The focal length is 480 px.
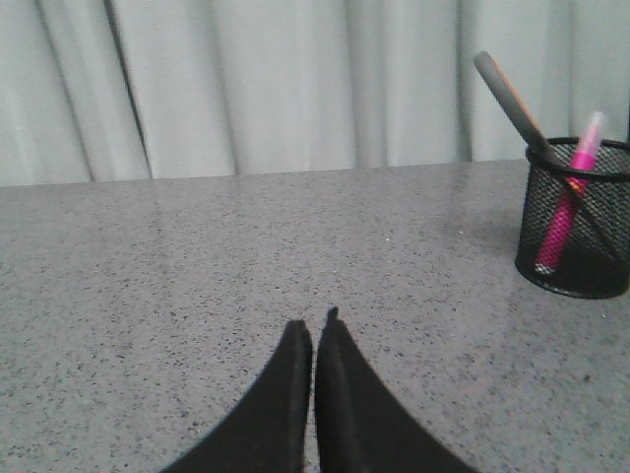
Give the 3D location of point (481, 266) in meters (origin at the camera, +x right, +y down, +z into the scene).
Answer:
(0.137, 0.041, 0.401)

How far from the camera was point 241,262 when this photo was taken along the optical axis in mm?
423

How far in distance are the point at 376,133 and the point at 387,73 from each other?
0.260ft

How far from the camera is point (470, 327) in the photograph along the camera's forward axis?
32.9 cm

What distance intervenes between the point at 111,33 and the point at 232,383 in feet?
1.434

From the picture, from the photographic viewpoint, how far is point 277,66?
0.590m

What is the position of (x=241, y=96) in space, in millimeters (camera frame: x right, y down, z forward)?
(-93, -152, 613)

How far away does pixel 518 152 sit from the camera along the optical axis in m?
0.647

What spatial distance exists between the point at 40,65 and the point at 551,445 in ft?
1.970

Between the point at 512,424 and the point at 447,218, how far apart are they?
258 mm

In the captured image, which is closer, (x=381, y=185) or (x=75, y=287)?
(x=75, y=287)

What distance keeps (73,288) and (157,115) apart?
262 millimetres

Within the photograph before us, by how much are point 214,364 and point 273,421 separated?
24.8 cm

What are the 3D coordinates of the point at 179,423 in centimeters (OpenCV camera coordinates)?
(-7.3, 11.1, 26.4)

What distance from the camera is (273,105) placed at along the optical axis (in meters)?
0.612

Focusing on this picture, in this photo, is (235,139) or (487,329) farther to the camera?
(235,139)

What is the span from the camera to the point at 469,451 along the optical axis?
24.2cm

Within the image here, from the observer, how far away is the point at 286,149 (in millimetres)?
632

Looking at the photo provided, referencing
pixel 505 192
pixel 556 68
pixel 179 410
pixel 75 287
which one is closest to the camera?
pixel 179 410

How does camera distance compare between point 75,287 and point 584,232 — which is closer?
point 584,232

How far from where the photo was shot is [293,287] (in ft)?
1.254

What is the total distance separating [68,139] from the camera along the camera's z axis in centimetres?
59.4

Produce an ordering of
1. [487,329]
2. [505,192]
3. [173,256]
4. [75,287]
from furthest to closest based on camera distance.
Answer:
[505,192], [173,256], [75,287], [487,329]
